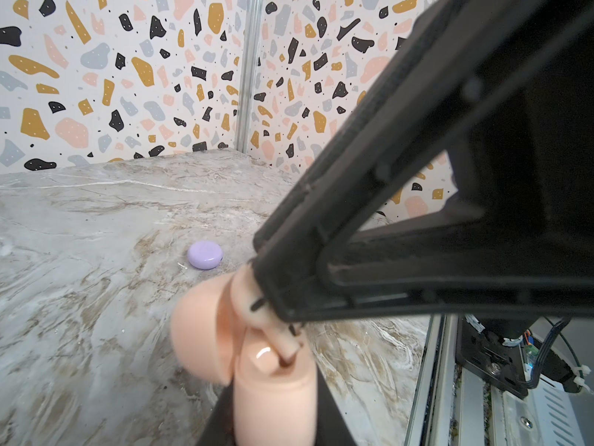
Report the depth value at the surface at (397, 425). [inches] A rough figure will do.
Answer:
9
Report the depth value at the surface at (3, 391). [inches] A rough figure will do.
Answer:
7
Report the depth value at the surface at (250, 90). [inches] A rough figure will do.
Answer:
33
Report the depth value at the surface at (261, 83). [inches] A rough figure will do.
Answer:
33
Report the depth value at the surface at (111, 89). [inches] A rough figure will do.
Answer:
21
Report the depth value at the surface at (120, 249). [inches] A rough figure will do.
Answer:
13
